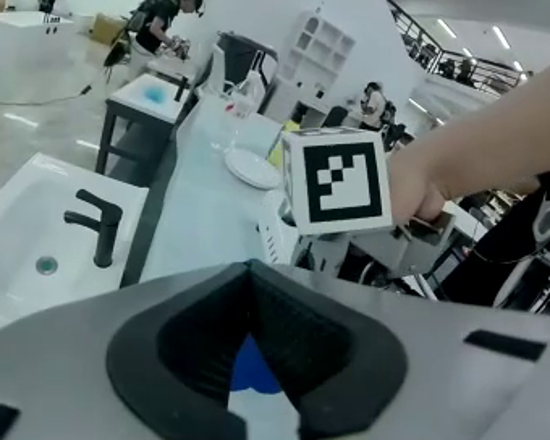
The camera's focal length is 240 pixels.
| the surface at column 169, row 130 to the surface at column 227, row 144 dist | 83 cm |
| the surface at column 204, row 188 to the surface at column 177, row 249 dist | 17 cm |
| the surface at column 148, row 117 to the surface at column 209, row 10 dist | 195 cm |
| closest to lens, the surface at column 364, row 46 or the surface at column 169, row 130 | the surface at column 169, row 130 |
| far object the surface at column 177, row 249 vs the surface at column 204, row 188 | the surface at column 204, row 188 |
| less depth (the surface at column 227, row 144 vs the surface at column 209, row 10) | the surface at column 227, row 144 |
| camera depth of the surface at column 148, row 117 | 116 cm |
